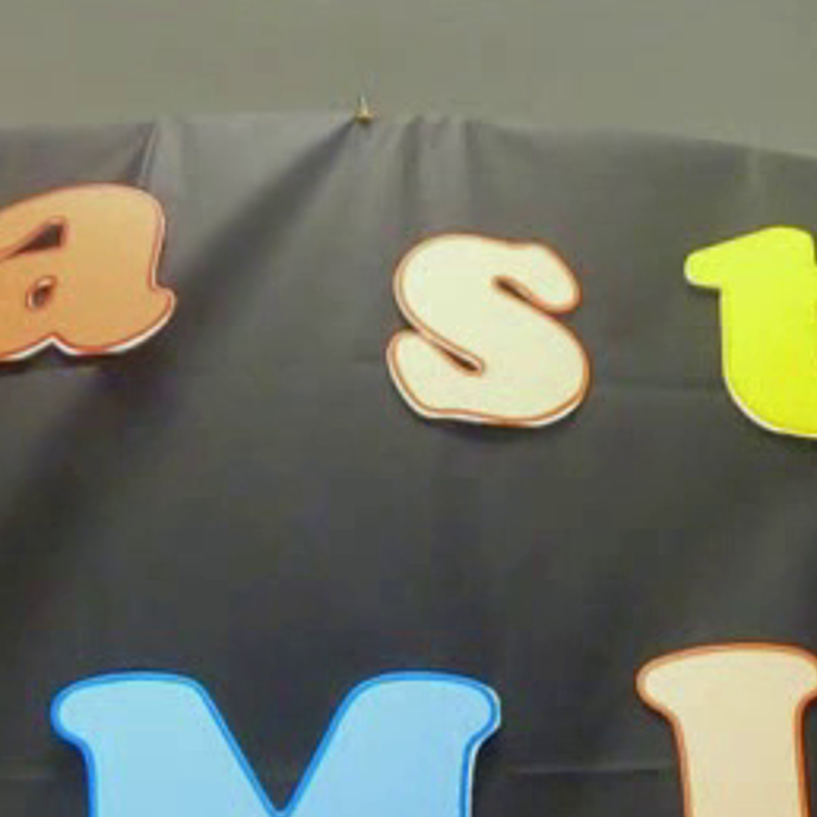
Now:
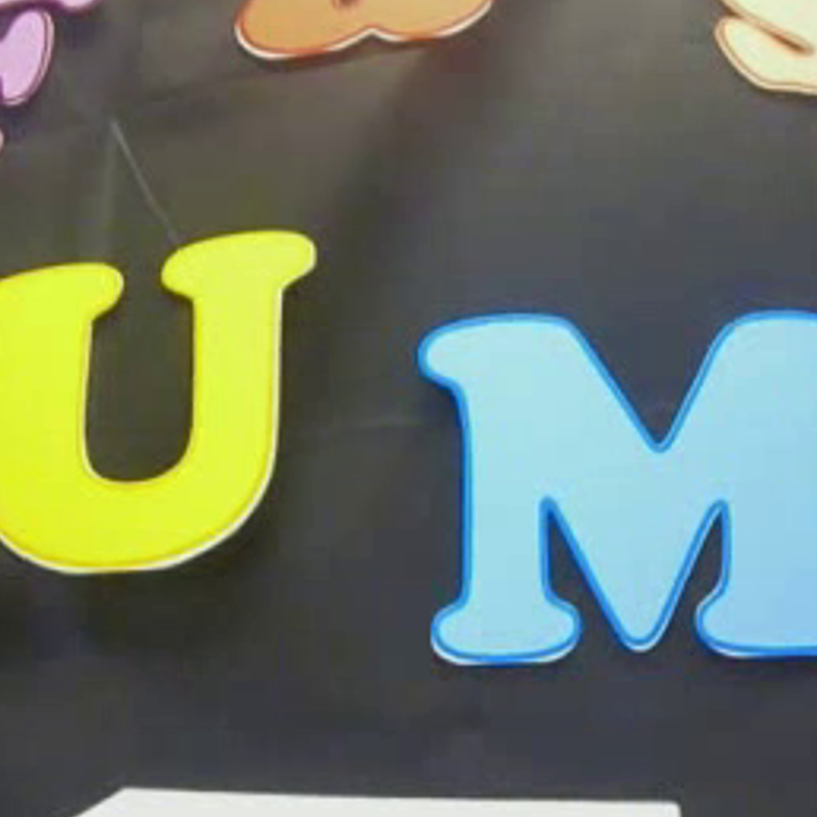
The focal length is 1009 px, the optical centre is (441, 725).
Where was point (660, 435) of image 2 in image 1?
[281, 803]
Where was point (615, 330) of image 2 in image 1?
[244, 693]
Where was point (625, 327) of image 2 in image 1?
[254, 690]
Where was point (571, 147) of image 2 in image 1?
[223, 486]
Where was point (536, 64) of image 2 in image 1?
[208, 383]
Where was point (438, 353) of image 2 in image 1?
[71, 709]
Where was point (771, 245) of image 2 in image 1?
[414, 591]
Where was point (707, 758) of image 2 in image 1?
out of view
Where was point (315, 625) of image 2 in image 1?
out of view
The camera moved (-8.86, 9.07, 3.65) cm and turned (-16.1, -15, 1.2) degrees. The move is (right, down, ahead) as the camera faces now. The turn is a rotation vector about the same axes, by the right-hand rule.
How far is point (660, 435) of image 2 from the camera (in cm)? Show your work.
In image 1: (281, 803)
Lens distortion: too large to triangulate
Depth ≈ 71.6 cm
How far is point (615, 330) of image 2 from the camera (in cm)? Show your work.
In image 1: (244, 693)
Lens distortion: too large to triangulate
Depth ≈ 69.9 cm
